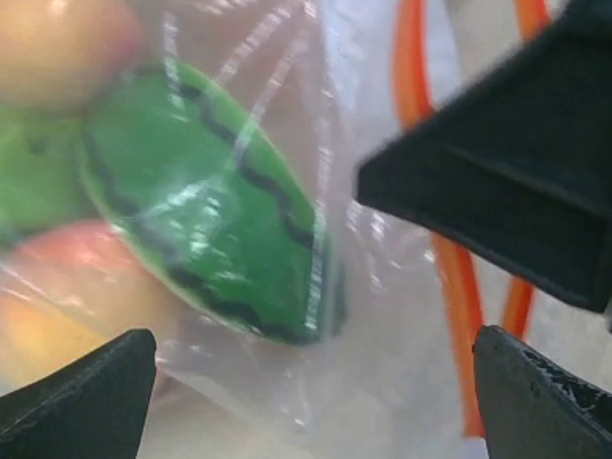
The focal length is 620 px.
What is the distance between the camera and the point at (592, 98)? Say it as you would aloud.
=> Thirteen centimetres
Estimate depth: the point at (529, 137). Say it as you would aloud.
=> Fourteen centimetres
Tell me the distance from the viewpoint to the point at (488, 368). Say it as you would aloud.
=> Thirteen centimetres
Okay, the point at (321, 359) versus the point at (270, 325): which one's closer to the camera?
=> The point at (270, 325)
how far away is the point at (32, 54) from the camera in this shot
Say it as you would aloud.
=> Twenty-six centimetres
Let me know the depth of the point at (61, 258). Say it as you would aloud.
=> Twenty-three centimetres
